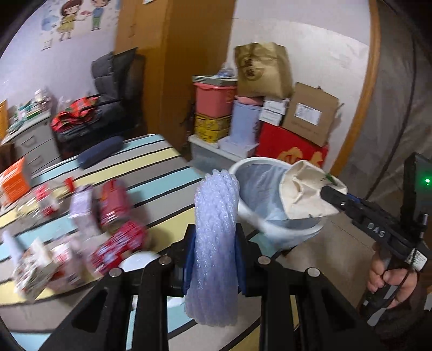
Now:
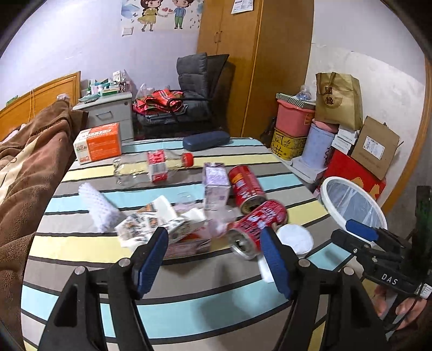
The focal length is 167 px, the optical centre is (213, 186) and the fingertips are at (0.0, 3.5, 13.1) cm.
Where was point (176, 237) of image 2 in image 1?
[42, 279]
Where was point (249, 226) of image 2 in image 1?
[95, 261]
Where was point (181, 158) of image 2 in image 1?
[65, 184]
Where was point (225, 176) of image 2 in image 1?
[88, 201]
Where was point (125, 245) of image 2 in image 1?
[15, 291]
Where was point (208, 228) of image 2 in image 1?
[71, 264]
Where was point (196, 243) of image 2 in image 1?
[65, 280]
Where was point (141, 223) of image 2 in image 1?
[24, 268]
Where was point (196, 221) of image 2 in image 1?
[43, 266]
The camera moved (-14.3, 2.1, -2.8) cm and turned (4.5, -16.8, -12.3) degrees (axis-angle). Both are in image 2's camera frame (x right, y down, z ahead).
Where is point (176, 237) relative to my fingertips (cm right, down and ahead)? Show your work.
Match in image 1: (42, 279)
Lens distortion: too large to triangulate
Depth by eye ~ 15.7 cm
Right of the camera ~ -3.7 cm
Down from the camera ~ 5.1 cm
Offset = (right, down, depth) - fingertips = (-3.7, 5.1, 15.7) - (0.0, 3.5, 13.1) = (-3.7, 1.6, 2.6) cm
If I closed now, would that point be between the fingertips? no
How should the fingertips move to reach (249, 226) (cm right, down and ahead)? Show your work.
Match in image 1: (95, 261)
Lens distortion: too large to triangulate
Depth by eye ~ 19.1 cm
Right of the camera ~ 4.3 cm
Down from the camera ~ 4.8 cm
Offset = (right, down, depth) - fingertips = (4.3, 4.8, 19.1) - (0.0, 3.5, 13.1) = (4.3, 1.3, 6.0) cm
If I closed now, would that point be between the fingertips? no
